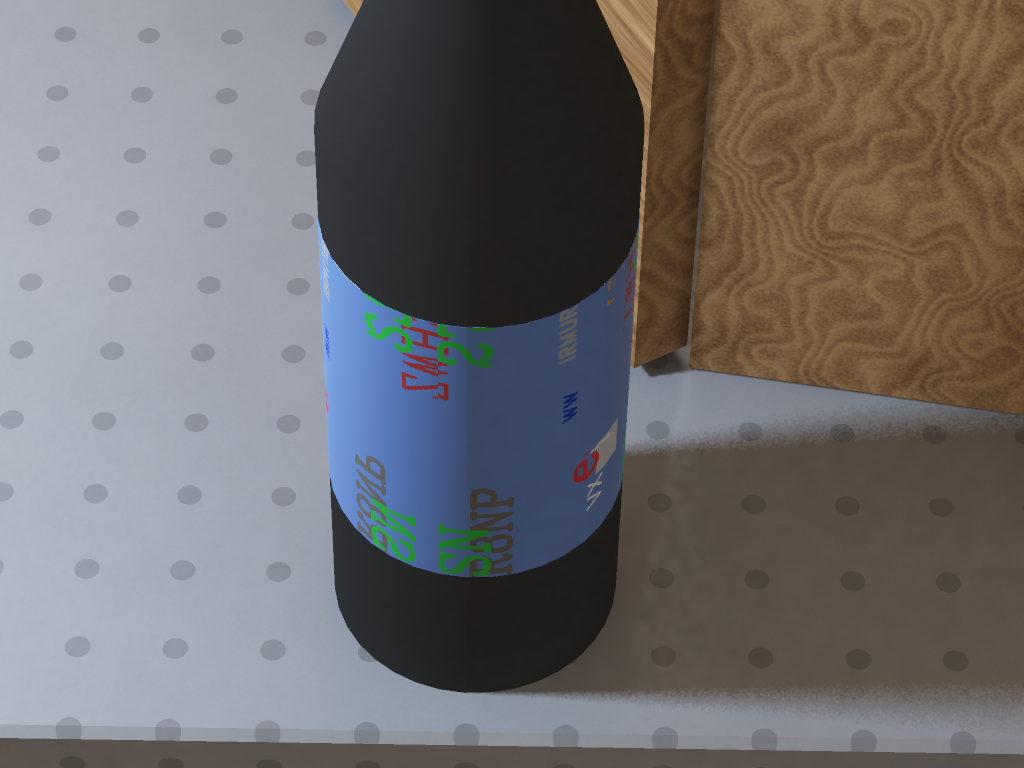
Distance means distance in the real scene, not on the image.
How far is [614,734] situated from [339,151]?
6.11 inches

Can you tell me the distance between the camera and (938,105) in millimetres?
667

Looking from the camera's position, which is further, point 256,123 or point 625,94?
point 256,123

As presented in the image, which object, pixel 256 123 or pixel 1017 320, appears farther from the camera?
pixel 256 123

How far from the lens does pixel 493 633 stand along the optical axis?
2.195ft

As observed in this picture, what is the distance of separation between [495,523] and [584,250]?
0.07m

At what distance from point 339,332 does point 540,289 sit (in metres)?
0.05

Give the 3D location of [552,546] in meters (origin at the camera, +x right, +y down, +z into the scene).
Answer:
(0.008, 0.032, 0.653)

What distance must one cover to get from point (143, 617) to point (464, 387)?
0.396ft

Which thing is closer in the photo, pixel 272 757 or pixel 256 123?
pixel 272 757

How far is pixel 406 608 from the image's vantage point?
2.192 ft

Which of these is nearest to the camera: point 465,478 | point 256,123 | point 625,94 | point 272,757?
point 625,94

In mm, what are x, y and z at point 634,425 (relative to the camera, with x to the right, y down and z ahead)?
(27, 9, 732)

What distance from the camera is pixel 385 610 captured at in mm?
673

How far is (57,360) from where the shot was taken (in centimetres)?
74.2

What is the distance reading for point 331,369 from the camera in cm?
63.5

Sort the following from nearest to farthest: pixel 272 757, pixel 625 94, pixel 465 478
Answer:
pixel 625 94
pixel 465 478
pixel 272 757

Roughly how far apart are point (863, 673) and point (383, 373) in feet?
0.45

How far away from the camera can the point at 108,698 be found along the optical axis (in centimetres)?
68.3

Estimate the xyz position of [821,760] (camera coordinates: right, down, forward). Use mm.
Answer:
(64, 78, 682)

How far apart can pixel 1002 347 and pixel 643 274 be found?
8.0 cm

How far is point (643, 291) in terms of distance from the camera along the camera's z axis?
71.9 centimetres

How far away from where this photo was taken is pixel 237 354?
743 mm
